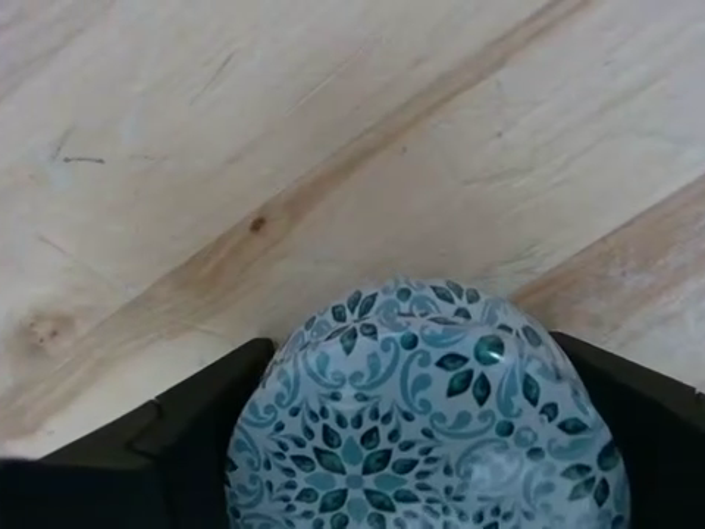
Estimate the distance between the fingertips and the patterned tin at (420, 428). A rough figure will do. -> I'd put it at 4 cm.
